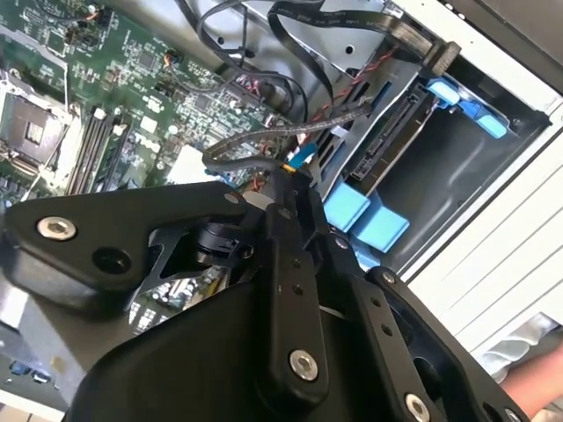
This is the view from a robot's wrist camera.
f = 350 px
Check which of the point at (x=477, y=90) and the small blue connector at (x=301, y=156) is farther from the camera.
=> small blue connector at (x=301, y=156)
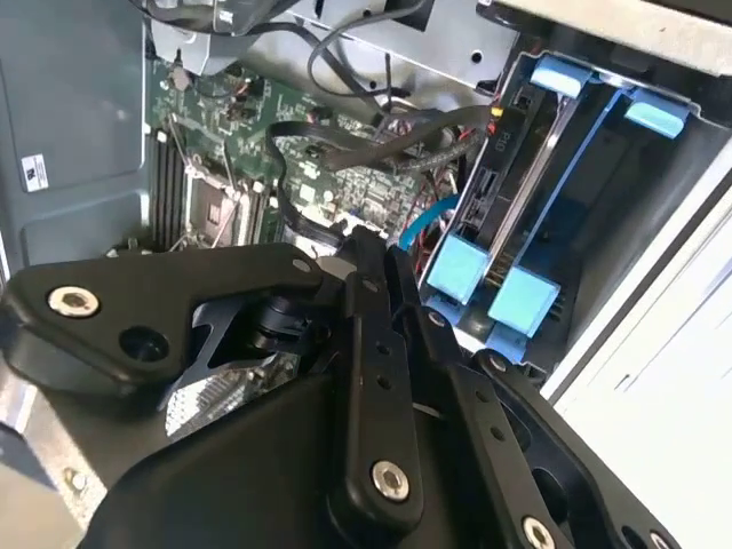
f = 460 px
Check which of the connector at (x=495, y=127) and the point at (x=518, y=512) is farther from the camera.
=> connector at (x=495, y=127)
